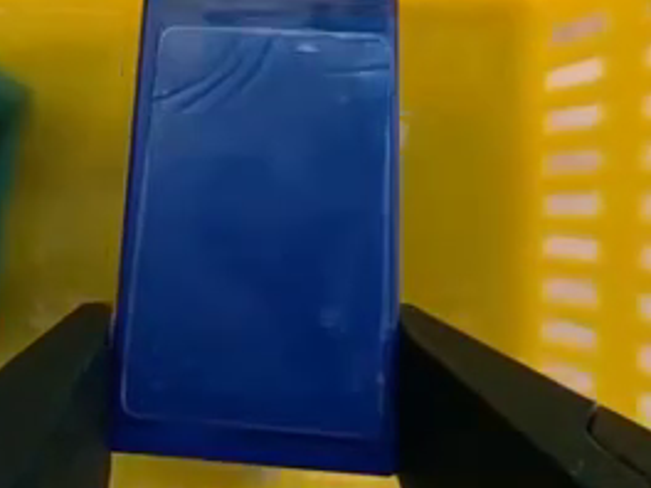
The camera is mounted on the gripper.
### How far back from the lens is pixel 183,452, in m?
In camera coordinates, pixel 183,452 has a depth of 0.095 m.

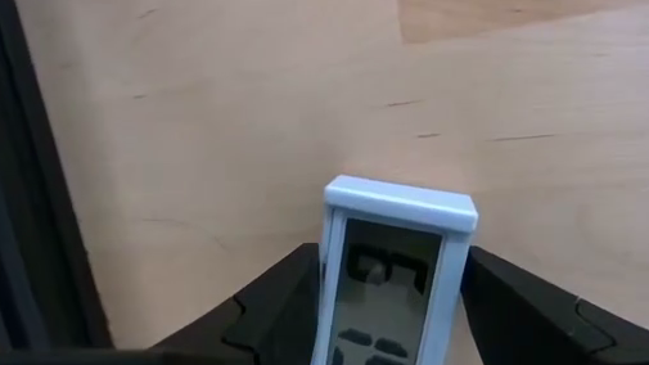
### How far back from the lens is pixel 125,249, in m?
In camera coordinates, pixel 125,249 has a depth of 0.128 m.

